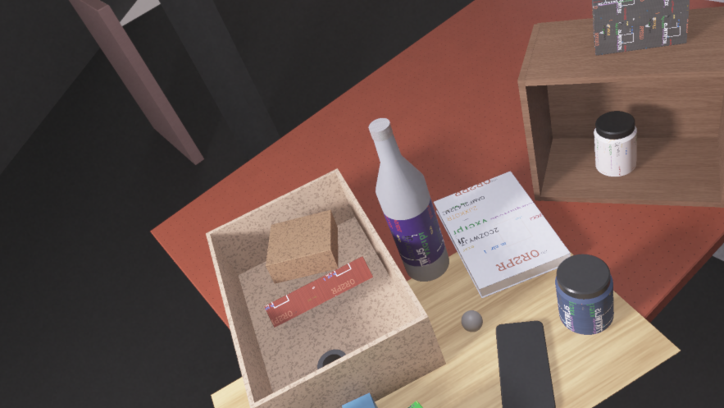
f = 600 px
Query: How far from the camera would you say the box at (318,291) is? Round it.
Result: 94 centimeters
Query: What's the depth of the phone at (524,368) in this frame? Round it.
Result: 83 centimeters
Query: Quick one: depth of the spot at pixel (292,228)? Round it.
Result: 103 centimeters
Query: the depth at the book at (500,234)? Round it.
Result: 99 centimeters
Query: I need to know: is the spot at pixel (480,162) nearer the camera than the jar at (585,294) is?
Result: no
